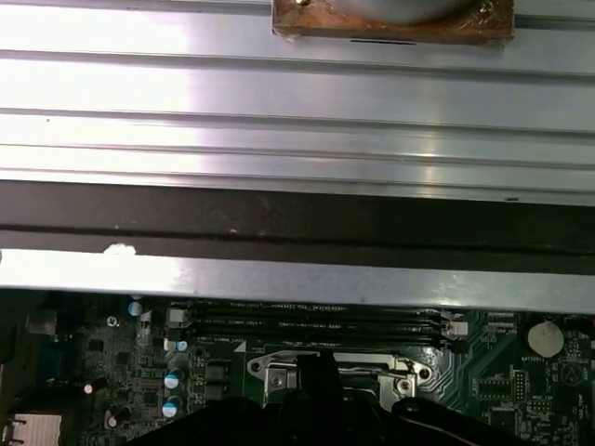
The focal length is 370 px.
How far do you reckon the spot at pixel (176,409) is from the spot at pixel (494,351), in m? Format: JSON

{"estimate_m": 0.178}

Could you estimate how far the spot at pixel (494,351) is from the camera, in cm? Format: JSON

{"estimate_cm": 20.7}

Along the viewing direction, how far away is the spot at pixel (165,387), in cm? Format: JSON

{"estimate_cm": 20.3}

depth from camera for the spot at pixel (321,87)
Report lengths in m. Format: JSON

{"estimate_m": 0.244}

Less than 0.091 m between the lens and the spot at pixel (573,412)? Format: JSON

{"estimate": false}

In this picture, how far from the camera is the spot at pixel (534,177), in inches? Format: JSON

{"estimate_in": 9.7}

